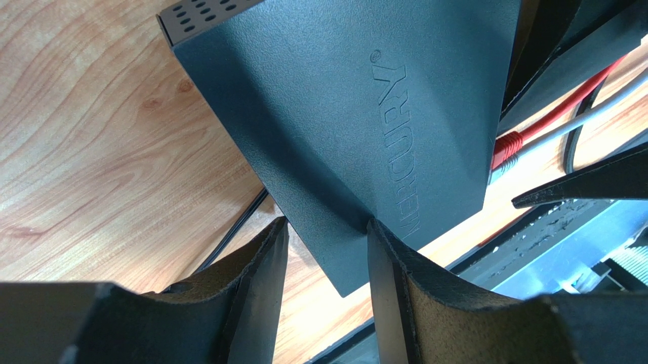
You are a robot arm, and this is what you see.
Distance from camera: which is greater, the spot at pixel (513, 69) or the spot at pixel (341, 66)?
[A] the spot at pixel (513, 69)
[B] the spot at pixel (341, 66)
[A] the spot at pixel (513, 69)
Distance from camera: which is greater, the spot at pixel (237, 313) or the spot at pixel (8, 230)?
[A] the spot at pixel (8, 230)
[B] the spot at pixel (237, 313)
[A] the spot at pixel (8, 230)
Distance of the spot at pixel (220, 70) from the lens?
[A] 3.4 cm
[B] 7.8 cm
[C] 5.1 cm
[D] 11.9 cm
[B] 7.8 cm
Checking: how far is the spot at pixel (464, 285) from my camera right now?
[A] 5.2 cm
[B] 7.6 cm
[B] 7.6 cm
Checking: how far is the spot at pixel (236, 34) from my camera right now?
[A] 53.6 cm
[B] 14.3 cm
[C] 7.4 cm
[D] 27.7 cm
[C] 7.4 cm
